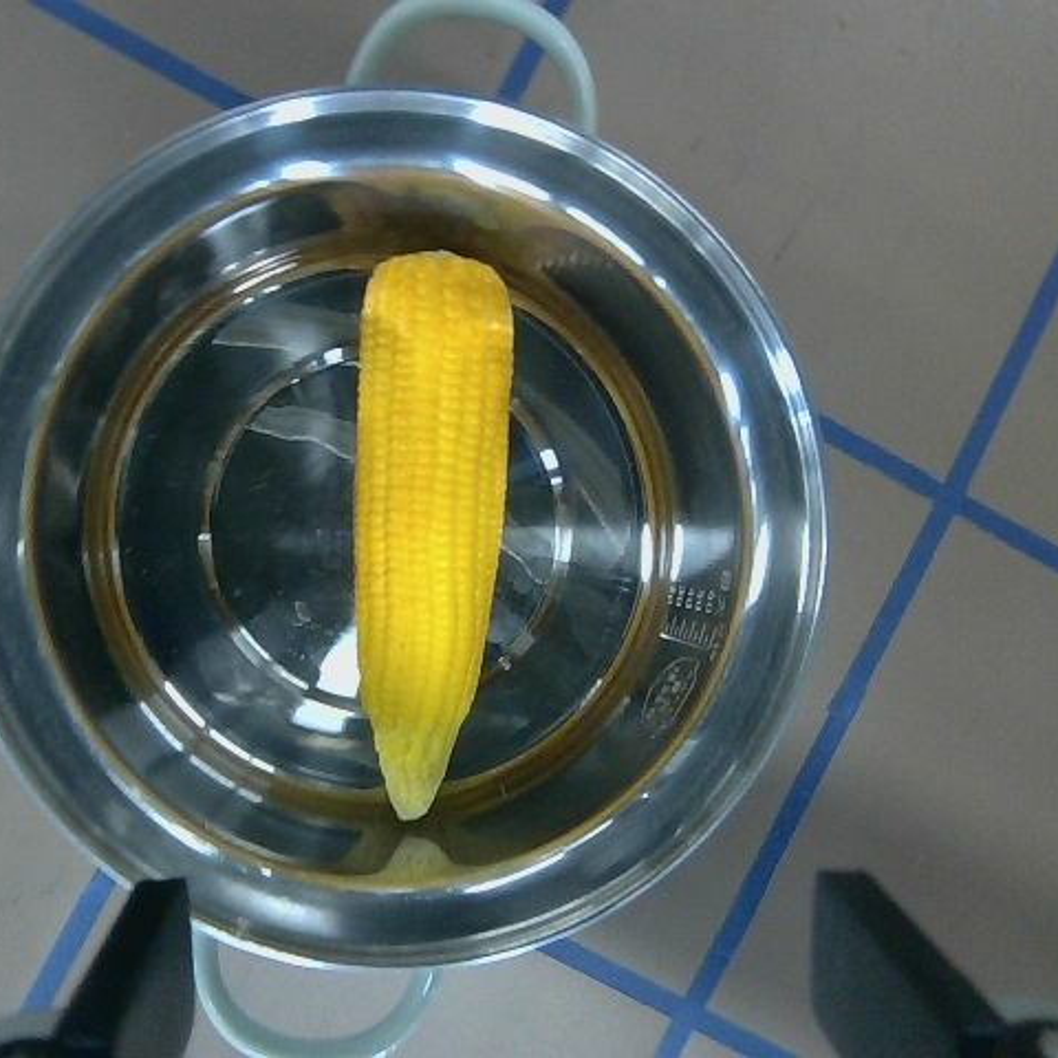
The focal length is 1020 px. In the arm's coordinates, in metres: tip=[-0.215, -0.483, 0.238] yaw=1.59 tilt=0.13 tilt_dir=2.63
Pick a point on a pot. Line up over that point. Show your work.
Pot: at (150, 461)
Going straight down, the gripper lands at: (422, 722)
Offset right in the image ≈ -0.086 m
Offset up in the image ≈ 0.083 m
Image right, in the arm's axes = (cos(yaw), sin(yaw)) = (cos(1.59), sin(1.59)) = (-0.019, 1.000)
Image up, in the arm's axes = (-sin(yaw), cos(yaw)) = (-1.000, -0.019)
Move = offset right × image right + offset up × image up = -0.086 × (-0.019, 1.000) + 0.083 × (-1.000, -0.019) = (-0.081, -0.088) m
Target = tip + move = (-0.215, -0.483) + (-0.081, -0.088) = (-0.296, -0.571) m
Length of the move = √((-0.081)² + (-0.088)²) = 0.120 m
Already lined up (within 0.02 m)? 0.120 ≥ 0.02, so no
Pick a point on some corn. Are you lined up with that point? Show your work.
Corn: at (435, 331)
Going straight down, the gripper lands at: (422, 722)
Offset right in the image ≈ 0.004 m
Offset up in the image ≈ 0.118 m
Image right, in the arm's axes = (cos(yaw), sin(yaw)) = (cos(1.59), sin(1.59)) = (-0.019, 1.000)
Image up, in the arm's axes = (-sin(yaw), cos(yaw)) = (-1.000, -0.019)
Move = offset right × image right + offset up × image up = 0.004 × (-0.019, 1.000) + 0.118 × (-1.000, -0.019) = (-0.118, 0.002) m
Target = tip + move = (-0.215, -0.483) + (-0.118, 0.002) = (-0.333, -0.481) m
Length of the move = √((-0.118)² + 0.002²) = 0.118 m
Lined up (within 0.02 m)? 0.118 ≥ 0.02, so no
